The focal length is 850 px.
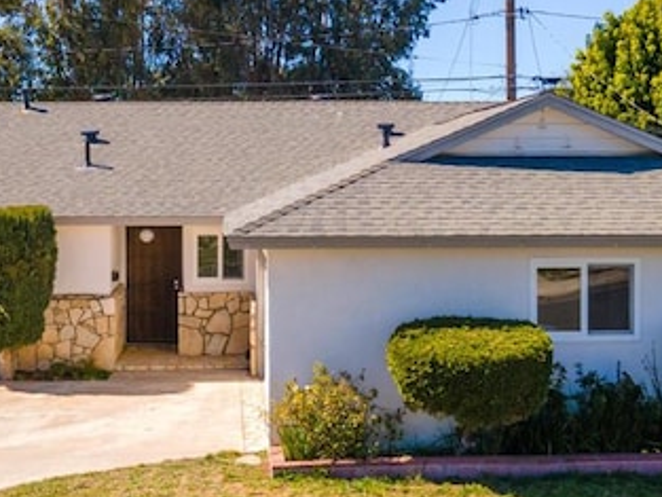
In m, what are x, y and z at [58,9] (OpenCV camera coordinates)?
(-11.02, -9.65, 33.50)

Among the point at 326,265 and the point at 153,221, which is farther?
the point at 153,221

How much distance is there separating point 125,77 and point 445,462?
28533 millimetres

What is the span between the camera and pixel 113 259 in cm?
1429

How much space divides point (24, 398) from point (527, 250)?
7.39 metres

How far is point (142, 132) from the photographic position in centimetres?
1729

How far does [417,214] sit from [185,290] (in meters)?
6.35

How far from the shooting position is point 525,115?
448 inches

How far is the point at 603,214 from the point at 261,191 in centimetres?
684

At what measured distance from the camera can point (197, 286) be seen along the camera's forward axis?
1482cm

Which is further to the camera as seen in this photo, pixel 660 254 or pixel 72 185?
pixel 72 185

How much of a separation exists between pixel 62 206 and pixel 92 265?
1.09 meters

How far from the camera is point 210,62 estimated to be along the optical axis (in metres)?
34.4

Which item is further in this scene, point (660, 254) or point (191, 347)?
point (191, 347)

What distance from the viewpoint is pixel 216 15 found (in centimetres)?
3424

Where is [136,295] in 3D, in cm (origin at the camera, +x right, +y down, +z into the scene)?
(-361, 85, 1573)

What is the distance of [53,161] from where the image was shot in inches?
622

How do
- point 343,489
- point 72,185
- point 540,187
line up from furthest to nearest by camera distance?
point 72,185 → point 540,187 → point 343,489

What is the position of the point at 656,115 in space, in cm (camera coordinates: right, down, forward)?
(955, -394, 2529)

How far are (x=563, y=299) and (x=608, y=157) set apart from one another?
9.05ft

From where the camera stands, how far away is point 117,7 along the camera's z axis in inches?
1327

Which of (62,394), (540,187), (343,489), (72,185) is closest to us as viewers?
(343,489)

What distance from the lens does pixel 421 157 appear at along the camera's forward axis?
1124 cm
